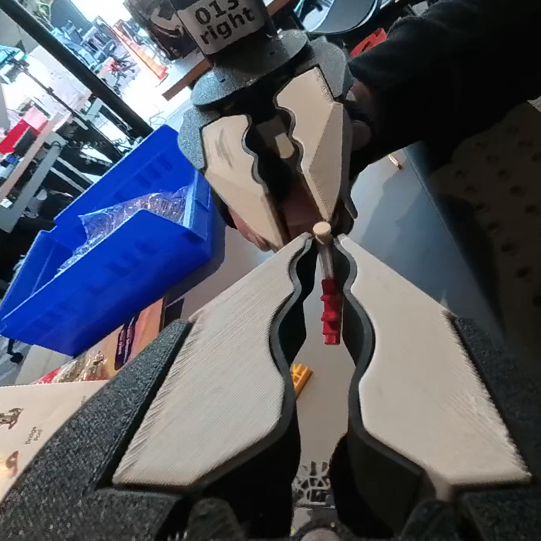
I'd like the distance from the camera to the point at (x=97, y=438). Report lengths in millimetres. Leave out the unit. 74
What distance is the point at (x=460, y=39) from the camera at (millimetres)? Leave out the unit. 276
From the camera, how far is the point at (x=385, y=12) (millimetres)? Leave out the unit. 446
Say which is more distant from the camera: the point at (x=114, y=98) or the point at (x=279, y=317). point at (x=114, y=98)
Say how far the point at (x=460, y=39) is from the point at (x=363, y=162). Report lengths in millimetres. Leave out the unit. 104
I need to know: is the point at (x=363, y=162) nearer the camera than the point at (x=2, y=423) is? no
how far away is the point at (x=97, y=438) from the point at (x=114, y=98)
Report lengths in millimetres. Leave out the unit. 1619
